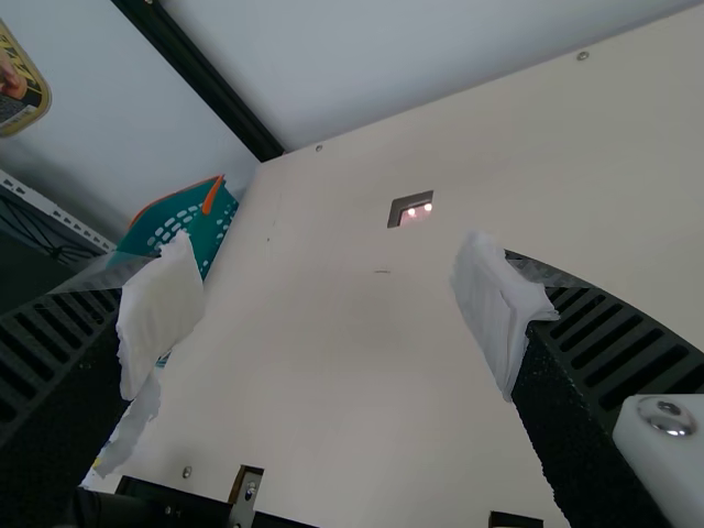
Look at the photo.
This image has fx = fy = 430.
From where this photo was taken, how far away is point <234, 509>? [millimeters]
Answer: around 463 millimeters
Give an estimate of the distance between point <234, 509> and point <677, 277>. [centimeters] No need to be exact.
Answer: around 48 centimeters
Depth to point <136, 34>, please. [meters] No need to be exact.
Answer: around 0.75 meters
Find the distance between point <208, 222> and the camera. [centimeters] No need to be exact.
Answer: around 79 centimeters
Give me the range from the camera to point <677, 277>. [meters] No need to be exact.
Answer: around 0.36 meters
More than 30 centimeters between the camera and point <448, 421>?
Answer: yep
